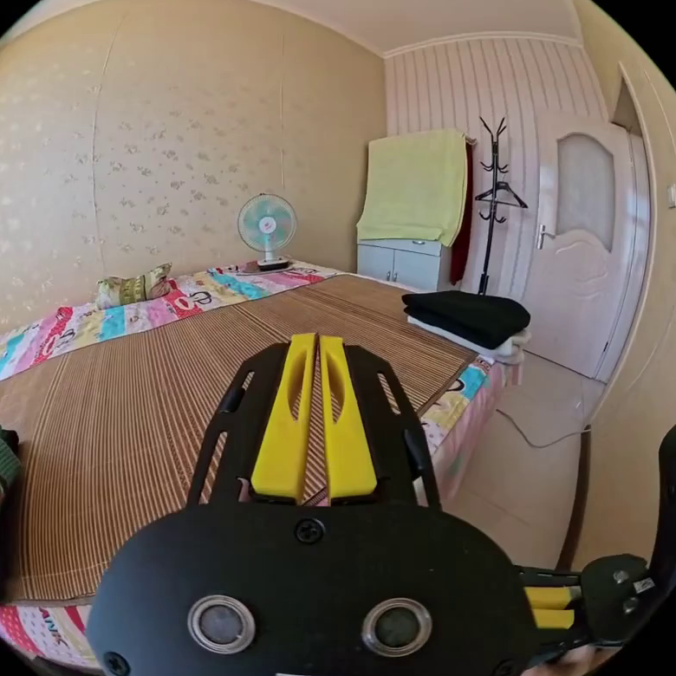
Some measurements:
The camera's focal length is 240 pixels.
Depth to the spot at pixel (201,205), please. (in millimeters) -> about 1645 mm
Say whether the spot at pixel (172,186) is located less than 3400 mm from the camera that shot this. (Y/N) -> Y
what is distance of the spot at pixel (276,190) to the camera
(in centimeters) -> about 204.0 cm
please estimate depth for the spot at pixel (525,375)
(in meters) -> about 1.985 m
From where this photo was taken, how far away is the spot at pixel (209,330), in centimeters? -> about 89.7 cm
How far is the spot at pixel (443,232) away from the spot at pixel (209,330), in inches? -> about 86.5 in
